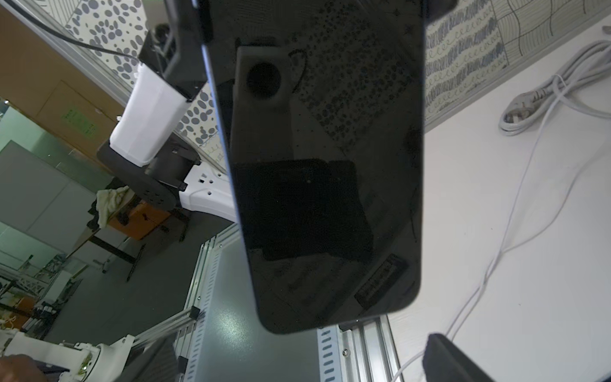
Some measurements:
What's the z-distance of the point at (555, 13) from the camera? roughly 58.2cm
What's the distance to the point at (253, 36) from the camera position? roughly 8.4cm
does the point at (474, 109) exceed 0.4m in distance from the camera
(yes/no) yes
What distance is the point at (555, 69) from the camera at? roughly 50.1cm
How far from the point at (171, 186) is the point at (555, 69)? roughly 65.3cm
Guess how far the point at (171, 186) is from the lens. roughly 41.6cm
